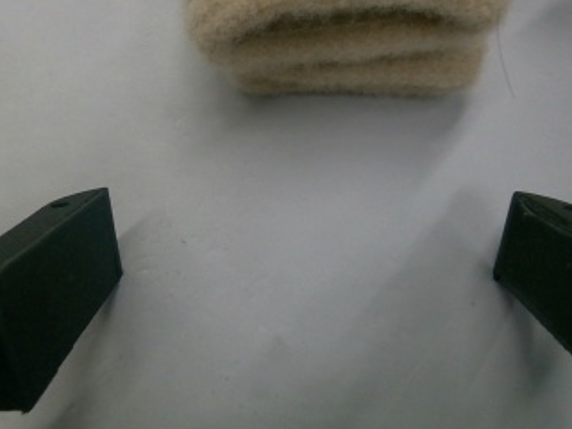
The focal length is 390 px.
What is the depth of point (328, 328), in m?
0.090
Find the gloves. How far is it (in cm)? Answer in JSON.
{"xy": [342, 45], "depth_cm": 9.4}
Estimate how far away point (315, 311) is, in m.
0.092
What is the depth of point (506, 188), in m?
0.107
